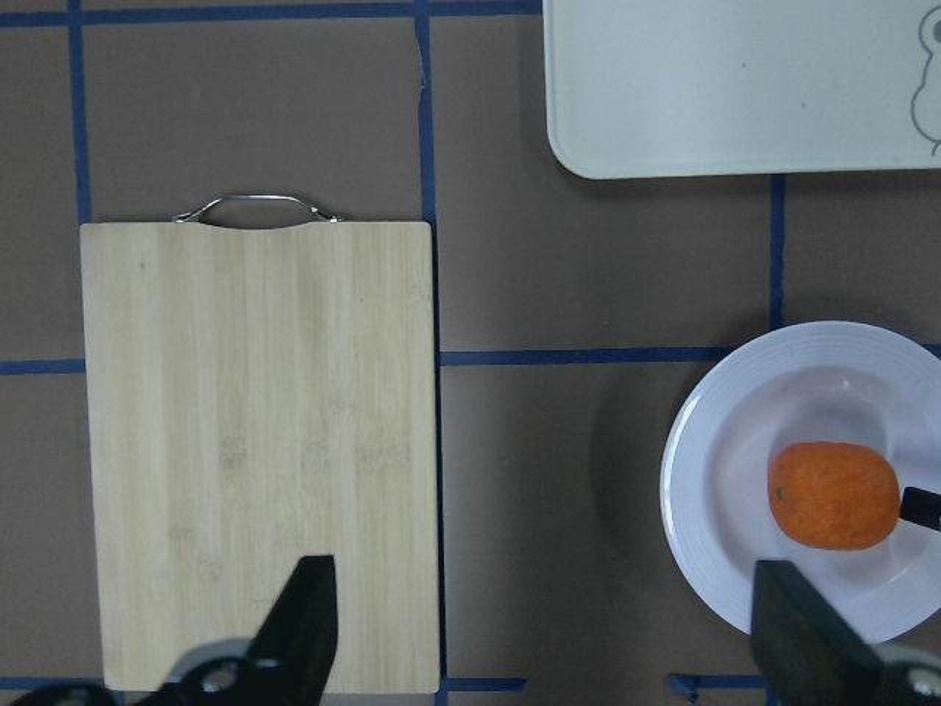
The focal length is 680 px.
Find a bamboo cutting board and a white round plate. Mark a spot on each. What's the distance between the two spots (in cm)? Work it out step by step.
Bamboo cutting board: at (259, 359), depth: about 47.6 cm
White round plate: at (821, 381), depth: about 46.3 cm
Difference in the image plane: about 38.6 cm
Depth difference = 47.6 - 46.3 = 1.3 cm
Straight-line distance = sqrt(difference in the image plane^2 + depth difference^2) = sqrt(38.6^2 + 1.3^2) = 38.6 cm
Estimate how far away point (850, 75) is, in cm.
46.2
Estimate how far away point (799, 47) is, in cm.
46.1
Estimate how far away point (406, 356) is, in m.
0.474
